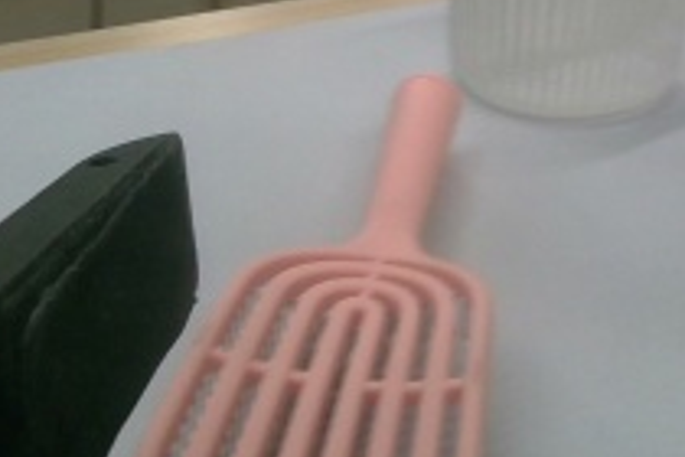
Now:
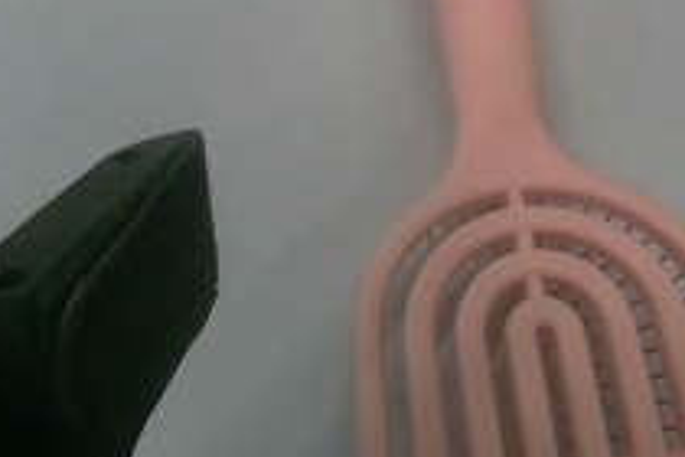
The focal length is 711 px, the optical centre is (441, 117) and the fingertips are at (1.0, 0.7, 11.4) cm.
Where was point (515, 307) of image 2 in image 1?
[345, 298]
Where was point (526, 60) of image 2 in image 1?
[423, 208]
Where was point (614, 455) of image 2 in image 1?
[370, 377]
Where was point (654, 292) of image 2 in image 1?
[441, 309]
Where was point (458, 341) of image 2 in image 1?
[297, 304]
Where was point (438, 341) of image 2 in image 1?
[284, 301]
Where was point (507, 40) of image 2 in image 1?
[413, 194]
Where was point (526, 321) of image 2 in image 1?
[349, 305]
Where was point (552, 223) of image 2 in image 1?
[395, 273]
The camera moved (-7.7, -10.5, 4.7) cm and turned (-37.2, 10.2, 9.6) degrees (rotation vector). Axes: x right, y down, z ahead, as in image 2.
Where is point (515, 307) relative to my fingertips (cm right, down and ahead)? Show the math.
Match in image 1: (345, 298)
Lens distortion: small
With the camera's turn undone = (345, 298) rotated by (37.2, -10.2, -9.6) degrees = (193, -157)
Shift in y = -157 − 307 = -464 px
Pixels from centre = -157 − 117 = -274 px
Depth = (focal length × move down − pixels from centre × move ahead) / shift = (711 × (-10.5) − (-274) × 4.7) / (-464) = (-7465.5 − (-1287.8)) / (-464) = -6177.7 / (-464) = 13.3 cm
Right of the camera = (x − centre x) × depth / focal length = (515 − 441) × 13.3 / 711 = 1.4 cm
Down from the camera = (y − centre y) × depth / focal length = (307 − 117) × 13.3 / 711 = 3.6 cm
Offset = (right, down, depth) − fingertips = (1.4, 3.6, 13.3) − (1.0, 0.7, 11.4) = (0.4, 2.9, 1.9) cm
Between the fingers? no
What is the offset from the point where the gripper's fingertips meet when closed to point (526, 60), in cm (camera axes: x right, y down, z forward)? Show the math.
Match in image 1: (423, 208)
Lens distortion: small
With the camera's turn undone = (423, 208) rotated by (37.2, -10.2, -9.6) degrees = (252, -279)
Shift in y = -279 − 60 = -339 px
Pixels from centre = -279 − 117 = -396 px
Depth = (focal length × move down − pixels from centre × move ahead) / shift = (711 × (-10.5) − (-396) × 4.7) / (-339) = (-7465.5 − (-1861.2)) / (-339) = -5604.3 / (-339) = 16.5 cm
Right of the camera = (x − centre x) × depth / focal length = (526 − 441) × 16.5 / 711 = 2.0 cm
Down from the camera = (y − centre y) × depth / focal length = (60 − 117) × 16.5 / 711 = -1.3 cm
Offset = (right, down, depth) − fingertips = (2.0, -1.3, 16.5) − (1.0, 0.7, 11.4) = (1.0, -2.0, 5.1) cm
Between the fingers? no
